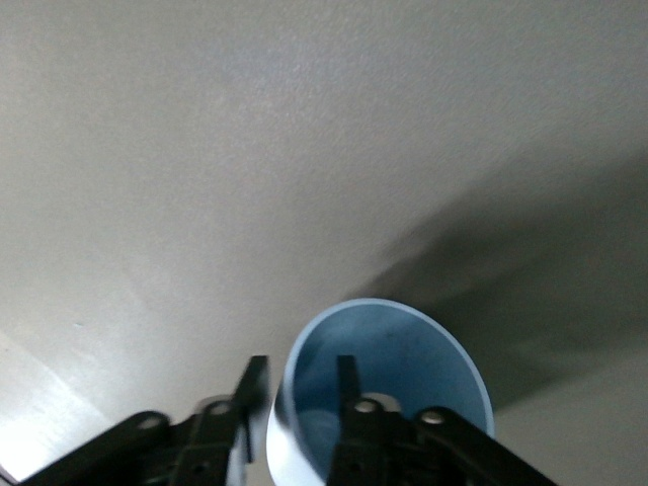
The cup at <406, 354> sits 6.8 inches from the camera.
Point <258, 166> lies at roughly 6.4 inches from the camera.
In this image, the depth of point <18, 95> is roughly 7.9 inches.
